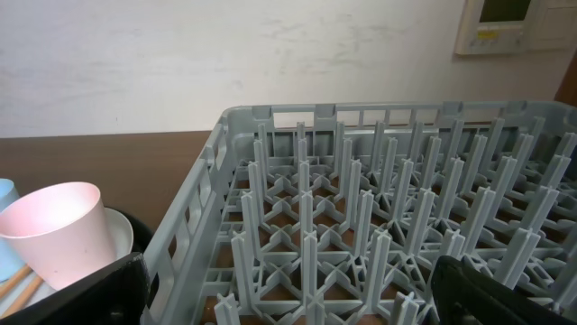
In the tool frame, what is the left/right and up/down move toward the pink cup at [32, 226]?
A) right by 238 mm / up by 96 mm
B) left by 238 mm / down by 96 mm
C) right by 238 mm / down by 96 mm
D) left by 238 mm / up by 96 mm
B

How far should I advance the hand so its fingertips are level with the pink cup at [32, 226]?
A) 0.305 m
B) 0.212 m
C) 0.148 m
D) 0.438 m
C

